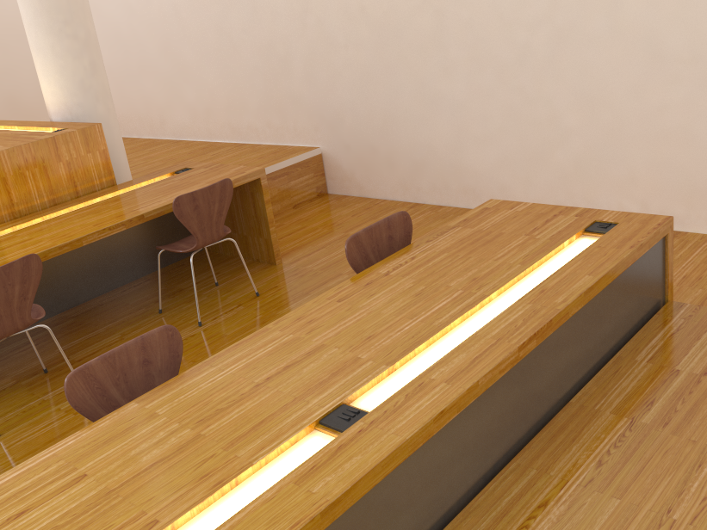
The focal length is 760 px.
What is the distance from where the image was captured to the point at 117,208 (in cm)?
405

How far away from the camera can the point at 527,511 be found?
1.92 meters

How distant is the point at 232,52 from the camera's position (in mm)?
6155

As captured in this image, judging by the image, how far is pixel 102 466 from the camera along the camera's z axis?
1785mm

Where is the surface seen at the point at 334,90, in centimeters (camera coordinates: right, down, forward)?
(-14, -128, 557)

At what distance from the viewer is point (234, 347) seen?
229cm

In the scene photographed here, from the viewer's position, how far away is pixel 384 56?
16.9ft

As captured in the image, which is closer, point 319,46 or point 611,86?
point 611,86

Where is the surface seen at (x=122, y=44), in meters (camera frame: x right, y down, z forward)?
(-2.18, -2.09, 7.12)

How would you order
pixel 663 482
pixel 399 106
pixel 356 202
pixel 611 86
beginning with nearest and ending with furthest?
1. pixel 663 482
2. pixel 611 86
3. pixel 399 106
4. pixel 356 202

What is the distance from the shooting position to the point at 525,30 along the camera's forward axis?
14.5ft

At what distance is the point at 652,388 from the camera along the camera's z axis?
92.5 inches

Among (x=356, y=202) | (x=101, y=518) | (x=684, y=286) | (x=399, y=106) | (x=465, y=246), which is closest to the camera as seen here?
(x=101, y=518)

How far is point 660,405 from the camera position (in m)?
2.26

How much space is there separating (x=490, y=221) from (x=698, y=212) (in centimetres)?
175

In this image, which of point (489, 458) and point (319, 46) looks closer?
point (489, 458)

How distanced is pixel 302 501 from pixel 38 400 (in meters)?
2.29

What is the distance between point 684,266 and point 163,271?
301 cm

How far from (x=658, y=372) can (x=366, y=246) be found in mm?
1084

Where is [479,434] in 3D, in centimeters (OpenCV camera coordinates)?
(32, 44, 199)

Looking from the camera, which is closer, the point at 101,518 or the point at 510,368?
the point at 101,518

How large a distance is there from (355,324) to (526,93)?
2.76m

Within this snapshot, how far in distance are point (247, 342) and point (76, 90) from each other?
3182 mm
